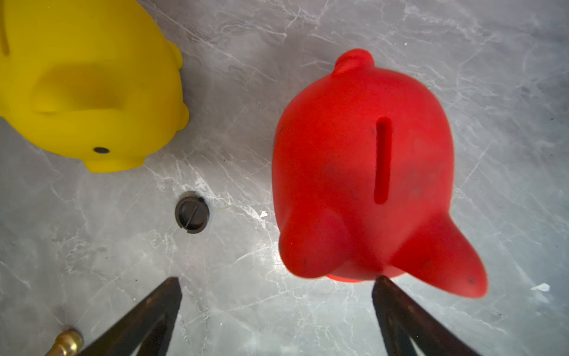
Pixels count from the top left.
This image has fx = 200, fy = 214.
### Where is the gripped red piggy bank @ x=364, y=156 relative to my fingertips, in my own frame?
Right: 0.036 m; up: 0.057 m; forward: 0.016 m.

### Which way should I jog the tool to line it up with the yellow piggy bank @ x=92, y=63, left or right?
Left.

### What's the along-axis gap between the gripper tips and the yellow piggy bank @ x=92, y=63?
About 0.056 m.

### To point my fingers straight at the yellow piggy bank @ x=92, y=63, up or down in my image?
Up.

